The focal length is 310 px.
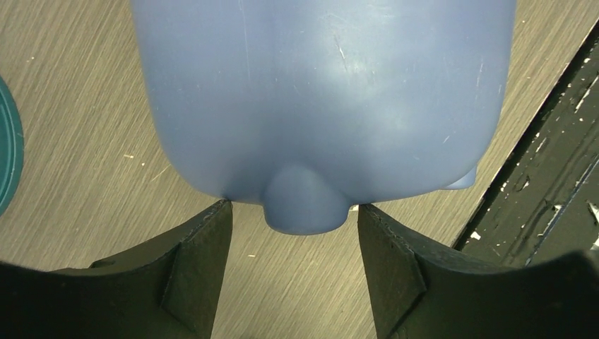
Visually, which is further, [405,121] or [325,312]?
[325,312]

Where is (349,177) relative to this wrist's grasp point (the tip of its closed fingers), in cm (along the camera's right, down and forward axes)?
(2.2, -1.5, -3.2)

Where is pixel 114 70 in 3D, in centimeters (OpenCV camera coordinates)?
(-19.1, -10.4, 31.4)

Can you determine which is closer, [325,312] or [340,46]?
[340,46]

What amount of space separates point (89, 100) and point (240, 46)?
0.293m

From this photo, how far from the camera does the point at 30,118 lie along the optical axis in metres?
0.322

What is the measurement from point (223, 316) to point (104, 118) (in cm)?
24.4

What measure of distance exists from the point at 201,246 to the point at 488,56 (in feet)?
0.413

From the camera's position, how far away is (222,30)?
0.106 m

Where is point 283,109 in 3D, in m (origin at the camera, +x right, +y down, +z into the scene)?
(-0.006, -0.022, 0.108)

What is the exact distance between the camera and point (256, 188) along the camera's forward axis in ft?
0.412

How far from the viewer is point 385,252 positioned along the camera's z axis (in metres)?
0.102

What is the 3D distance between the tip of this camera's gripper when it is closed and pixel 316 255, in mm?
179

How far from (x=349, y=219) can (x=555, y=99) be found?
22.9 cm

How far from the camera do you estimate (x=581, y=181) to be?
29.2cm

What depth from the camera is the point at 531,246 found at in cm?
29.8

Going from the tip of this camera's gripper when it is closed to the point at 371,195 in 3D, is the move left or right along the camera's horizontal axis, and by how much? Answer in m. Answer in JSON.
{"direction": "right", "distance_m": 0.032}

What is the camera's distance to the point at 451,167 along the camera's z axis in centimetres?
12.6

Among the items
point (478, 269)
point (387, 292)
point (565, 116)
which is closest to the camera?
point (478, 269)

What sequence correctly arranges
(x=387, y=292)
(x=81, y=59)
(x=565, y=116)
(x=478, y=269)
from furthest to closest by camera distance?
1. (x=81, y=59)
2. (x=565, y=116)
3. (x=387, y=292)
4. (x=478, y=269)

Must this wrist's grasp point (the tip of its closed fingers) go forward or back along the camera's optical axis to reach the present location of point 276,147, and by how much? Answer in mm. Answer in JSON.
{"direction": "back", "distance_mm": 35}

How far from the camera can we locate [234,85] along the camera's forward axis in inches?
4.33

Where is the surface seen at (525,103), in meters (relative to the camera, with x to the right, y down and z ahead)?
(0.219, -0.066, 0.292)

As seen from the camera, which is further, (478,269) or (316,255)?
(316,255)

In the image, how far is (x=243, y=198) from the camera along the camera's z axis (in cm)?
13.2

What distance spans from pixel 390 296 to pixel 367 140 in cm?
5.3

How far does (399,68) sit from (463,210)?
24.7 cm
